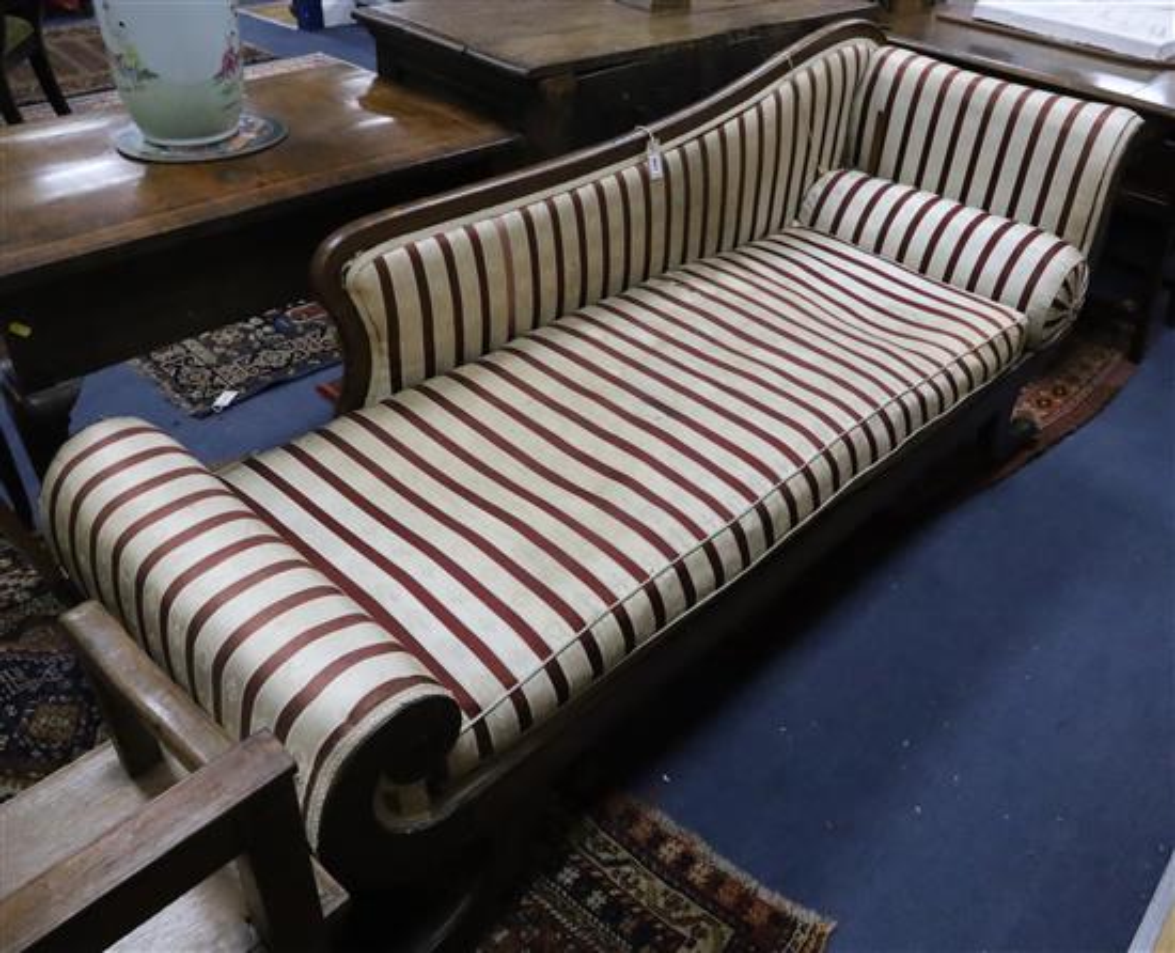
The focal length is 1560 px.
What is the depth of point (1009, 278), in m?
2.76
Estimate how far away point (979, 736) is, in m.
2.46
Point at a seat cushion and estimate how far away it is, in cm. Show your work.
Pixel: (620, 466)
Endpoints: (345, 588), (998, 306)
Size in the image = sqrt((998 - 345)^2 + (588 - 306)^2) = 711 px
Actual size ≈ 104.2 cm
Depth = focal length * actual size / size in the image = 1560 * 104.2 / 711 = 228.6 cm
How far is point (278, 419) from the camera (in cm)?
307.3
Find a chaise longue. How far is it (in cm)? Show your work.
Pixel: (597, 426)
Endpoints: (186, 691), (1118, 110)
Size in the image = sqrt((1118 - 186)^2 + (691 - 110)^2) = 1098 px
Actual size ≈ 163.8 cm
Depth = focal length * actual size / size in the image = 1560 * 163.8 / 1098 = 232.7 cm
